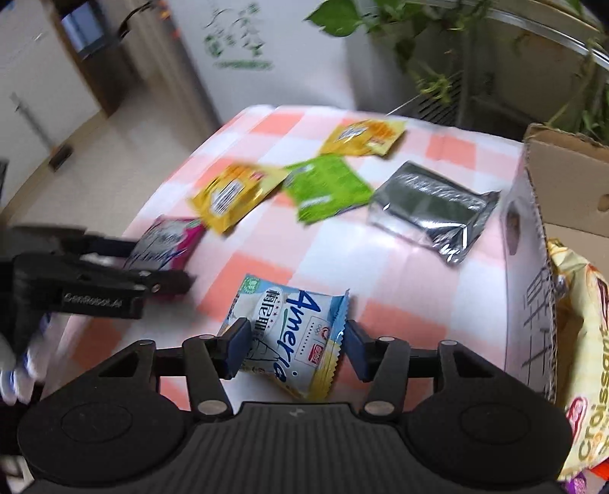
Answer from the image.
is the point at 489,84 nearer to camera compared to the open cardboard box at pixel 532,266
Write 1 for yes and 0 for no.
0

I need to know which is nearer the camera, the blue-and-white snack packet at pixel 289,334 or the point at 254,156. Reply in plain English.
The blue-and-white snack packet at pixel 289,334, by the look of it.

How far are the blue-and-white snack packet at pixel 289,334 and the open cardboard box at pixel 532,266 from each other in metres? Roughly is fine. Tell me briefly.
About 0.14 metres, straight-line.

Estimate the camera's range to the point at 266,100. Give it in metres. Roughly is fine. Tell me briefly.
0.46 metres.

Is distance camera to the point at 255,380 smaller than 0.075 metres? Write 1 for yes and 0 for no.
0

When you look at this photo, can you tell me which of the two, the point at 169,86 or the point at 390,253, is positioned farther away from the camera that took it? Answer in a sentence.
That would be the point at 169,86.

From where this photo was taken, how far away is the point at 415,292 in metres? Roughly is fine. Answer in a sentence.
It's about 0.17 metres away.

